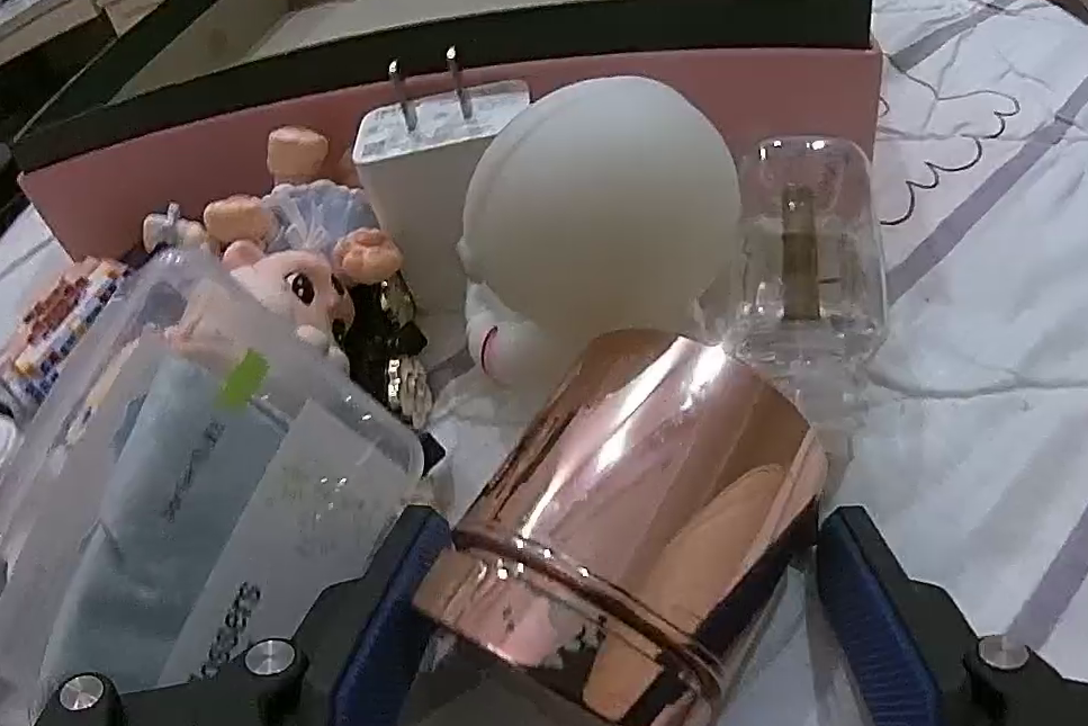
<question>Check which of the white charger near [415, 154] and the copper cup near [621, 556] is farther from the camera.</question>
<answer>the white charger</answer>
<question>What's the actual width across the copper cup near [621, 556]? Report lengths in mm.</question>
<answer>approximately 42 millimeters</answer>
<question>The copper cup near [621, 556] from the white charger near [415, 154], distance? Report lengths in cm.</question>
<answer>approximately 9.4 centimeters</answer>
